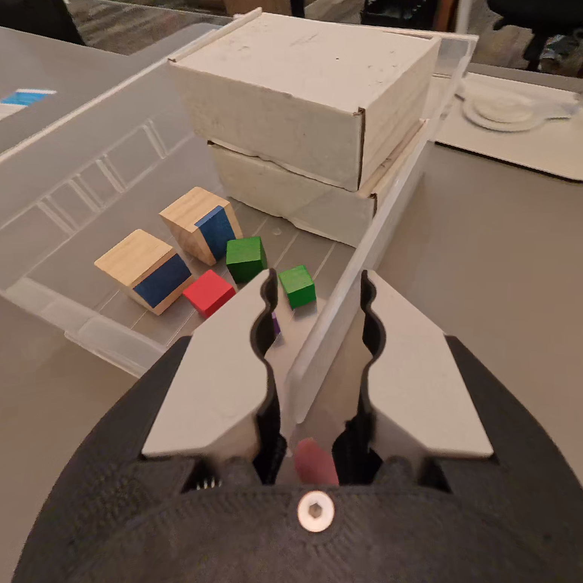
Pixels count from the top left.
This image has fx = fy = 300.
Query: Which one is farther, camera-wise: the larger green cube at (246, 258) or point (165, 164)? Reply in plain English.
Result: My answer is point (165, 164).
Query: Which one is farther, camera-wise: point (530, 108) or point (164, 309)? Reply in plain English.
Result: My answer is point (530, 108).
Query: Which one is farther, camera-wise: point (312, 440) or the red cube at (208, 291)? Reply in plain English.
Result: My answer is the red cube at (208, 291).
